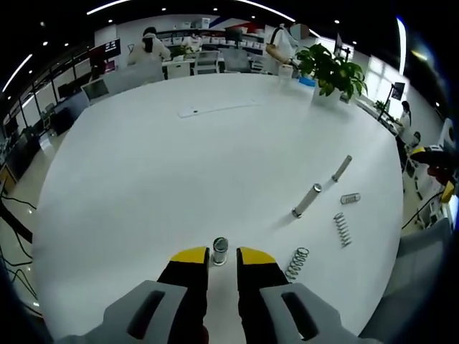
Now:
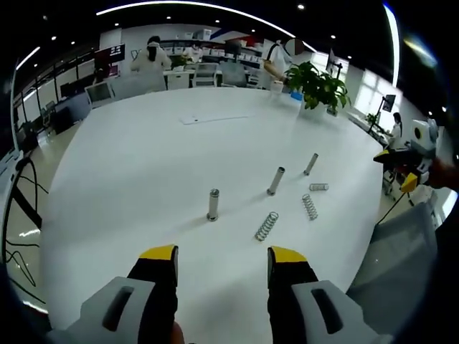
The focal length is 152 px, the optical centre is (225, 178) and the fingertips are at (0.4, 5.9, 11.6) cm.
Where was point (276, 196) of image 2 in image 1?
[303, 217]
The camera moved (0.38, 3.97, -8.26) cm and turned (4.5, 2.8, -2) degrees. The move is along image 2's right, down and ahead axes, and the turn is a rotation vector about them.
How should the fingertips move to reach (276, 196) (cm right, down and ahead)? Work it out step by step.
Same point in image 1: (303, 217)
Lens distortion: too large to triangulate
Estimated depth ≈ 27.1 cm
Right of the camera ≈ 9.4 cm
Down from the camera ≈ 3.2 cm
From the fingertips = (right, down, depth) − fingertips = (9.4, 3.2, 27.1) − (0.4, 5.9, 11.6) = (9.0, -2.7, 15.5) cm
Between the fingers? no
